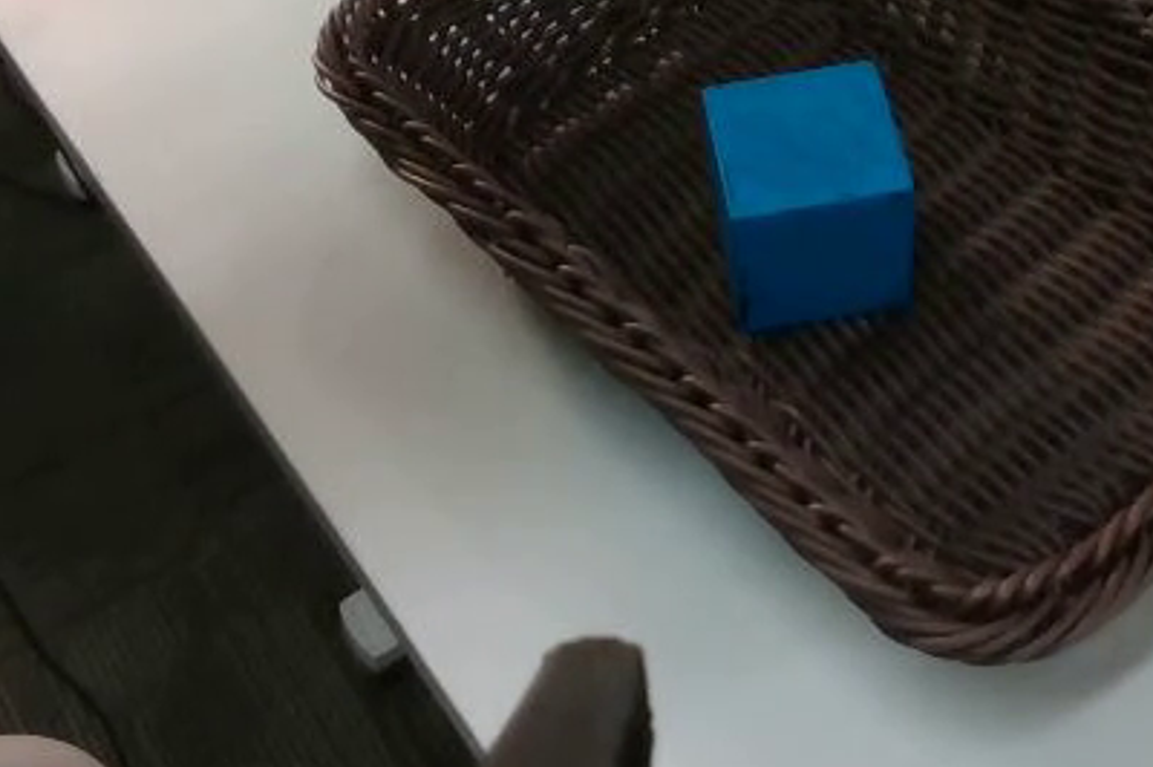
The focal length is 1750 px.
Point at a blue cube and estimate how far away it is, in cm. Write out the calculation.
Position in the image: (817, 185)
Endpoints: (795, 72), (834, 314)
Apparent size = √((834 - 795)² + (314 - 72)²) = 245 px
Real size ≈ 6.7 cm
Distance = focal length · real size / apparent size = 1750 · 6.7 / 245 = 47.9 cm
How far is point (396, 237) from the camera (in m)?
0.53
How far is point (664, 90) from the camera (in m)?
0.55
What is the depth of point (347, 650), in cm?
130.4
